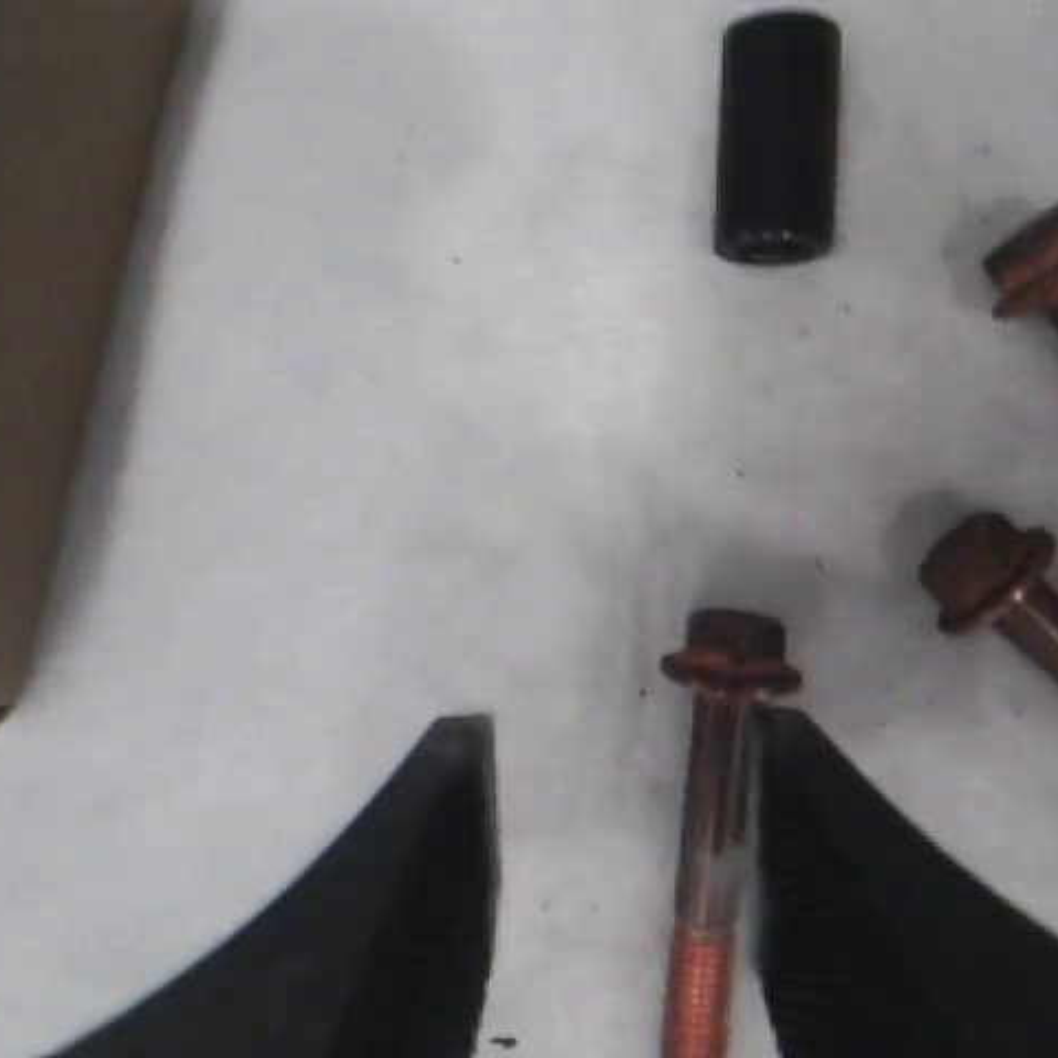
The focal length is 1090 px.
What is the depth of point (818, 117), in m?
0.162
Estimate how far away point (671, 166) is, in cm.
18.0
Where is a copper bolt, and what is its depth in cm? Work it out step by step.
Position in the image: (719, 847)
Endpoints: (731, 609), (731, 988)
Size in pixels = 988 − 609 = 379 px
True size ≈ 5.6 cm
Depth = focal length × true size ÷ size in pixels = 1090 × 5.6 ÷ 379 = 16.1 cm
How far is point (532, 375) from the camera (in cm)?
17.8
